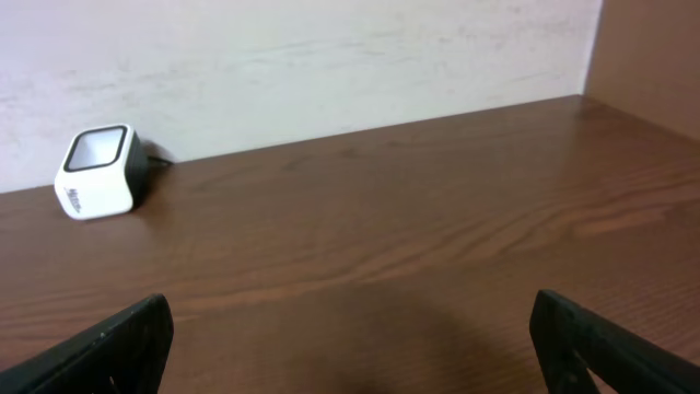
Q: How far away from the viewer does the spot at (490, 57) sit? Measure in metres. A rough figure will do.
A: ~0.56 metres
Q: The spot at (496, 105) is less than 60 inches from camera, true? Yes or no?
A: Yes
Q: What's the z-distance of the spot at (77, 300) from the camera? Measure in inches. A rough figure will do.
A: ~14 inches
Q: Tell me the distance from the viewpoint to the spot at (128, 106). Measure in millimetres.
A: ~520 millimetres
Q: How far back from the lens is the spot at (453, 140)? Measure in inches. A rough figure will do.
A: ~21 inches
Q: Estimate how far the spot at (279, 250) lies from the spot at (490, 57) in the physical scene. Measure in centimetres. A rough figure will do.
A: ~45 centimetres
